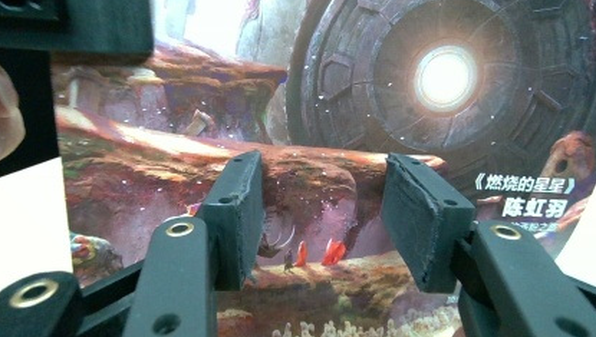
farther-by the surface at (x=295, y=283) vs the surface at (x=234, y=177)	0.045 meters
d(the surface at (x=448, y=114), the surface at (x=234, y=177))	0.081 meters
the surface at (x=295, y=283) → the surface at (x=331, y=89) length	0.081 meters
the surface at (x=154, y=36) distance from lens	0.102 meters
